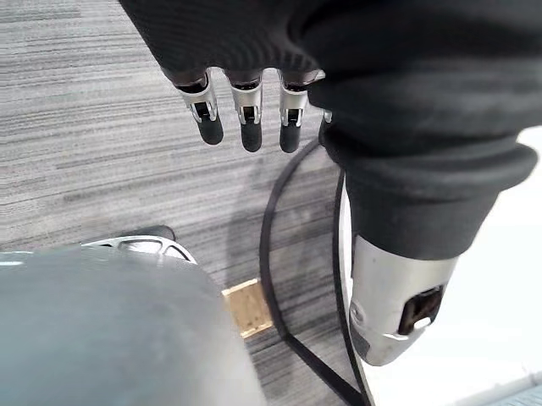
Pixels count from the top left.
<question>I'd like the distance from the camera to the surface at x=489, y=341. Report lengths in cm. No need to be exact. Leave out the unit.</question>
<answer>25</answer>
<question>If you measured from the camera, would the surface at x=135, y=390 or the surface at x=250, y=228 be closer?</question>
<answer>surface at x=135, y=390</answer>
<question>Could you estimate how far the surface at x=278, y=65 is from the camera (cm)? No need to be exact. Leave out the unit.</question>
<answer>9</answer>
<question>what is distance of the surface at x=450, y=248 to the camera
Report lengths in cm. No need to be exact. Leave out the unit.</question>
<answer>7</answer>
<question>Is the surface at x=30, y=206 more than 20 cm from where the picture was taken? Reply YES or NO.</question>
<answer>YES</answer>
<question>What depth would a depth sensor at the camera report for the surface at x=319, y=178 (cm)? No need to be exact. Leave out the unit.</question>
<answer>64</answer>
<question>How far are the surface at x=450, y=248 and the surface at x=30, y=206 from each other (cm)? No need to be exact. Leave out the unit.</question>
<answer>65</answer>
